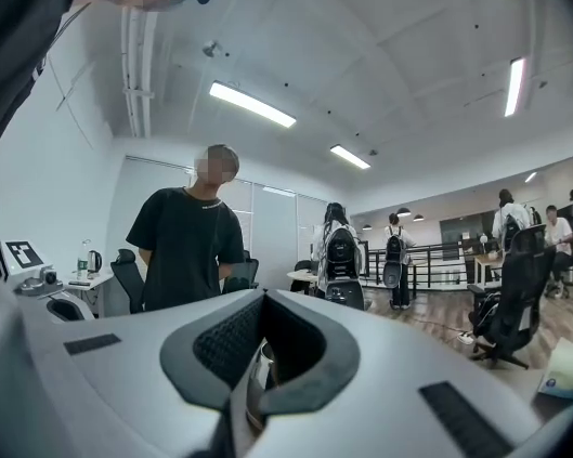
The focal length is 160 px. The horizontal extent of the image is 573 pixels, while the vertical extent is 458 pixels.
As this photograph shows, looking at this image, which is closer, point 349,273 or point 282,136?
point 349,273

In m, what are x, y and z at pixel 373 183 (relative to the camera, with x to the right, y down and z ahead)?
(2.524, -1.262, 4.379)

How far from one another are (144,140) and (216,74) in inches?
61.15

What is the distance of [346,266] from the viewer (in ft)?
4.360

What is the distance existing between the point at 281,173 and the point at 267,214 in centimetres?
100.3

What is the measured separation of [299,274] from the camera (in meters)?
2.607

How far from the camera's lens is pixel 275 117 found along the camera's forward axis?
1.893m

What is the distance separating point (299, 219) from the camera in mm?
3523

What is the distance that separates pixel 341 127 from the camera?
3097mm

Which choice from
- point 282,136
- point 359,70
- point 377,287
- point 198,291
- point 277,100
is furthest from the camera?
point 377,287

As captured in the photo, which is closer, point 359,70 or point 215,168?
point 215,168

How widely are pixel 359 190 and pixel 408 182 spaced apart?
4.778 feet

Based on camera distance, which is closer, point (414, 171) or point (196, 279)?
point (196, 279)

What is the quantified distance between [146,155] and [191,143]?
76.9 centimetres

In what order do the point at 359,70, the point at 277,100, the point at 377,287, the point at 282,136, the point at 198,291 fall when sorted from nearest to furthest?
1. the point at 198,291
2. the point at 359,70
3. the point at 277,100
4. the point at 282,136
5. the point at 377,287

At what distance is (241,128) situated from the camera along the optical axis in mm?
2826

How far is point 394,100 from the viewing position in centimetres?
223.8

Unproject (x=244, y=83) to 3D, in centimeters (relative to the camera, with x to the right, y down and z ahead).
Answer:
(-64.0, -234.7, 200.1)

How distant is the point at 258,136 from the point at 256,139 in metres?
0.082

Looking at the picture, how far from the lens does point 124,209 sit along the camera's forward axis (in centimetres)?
161.9

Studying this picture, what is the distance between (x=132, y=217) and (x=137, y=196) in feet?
1.006

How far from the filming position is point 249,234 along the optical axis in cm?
280.0

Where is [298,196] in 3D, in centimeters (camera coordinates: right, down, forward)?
(27.1, -72.0, 359.2)
